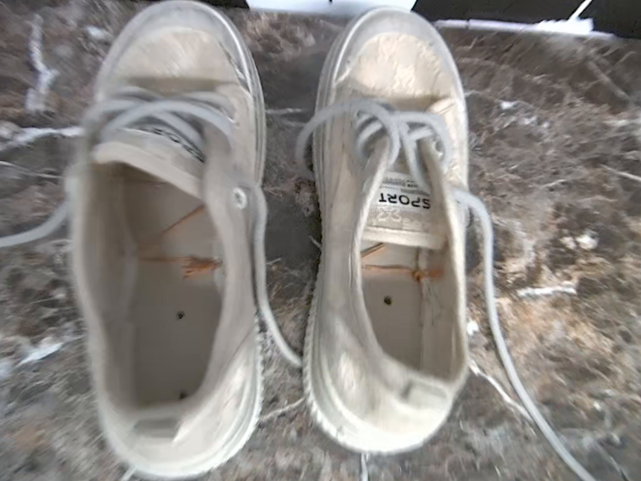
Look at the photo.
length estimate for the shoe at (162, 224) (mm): 240
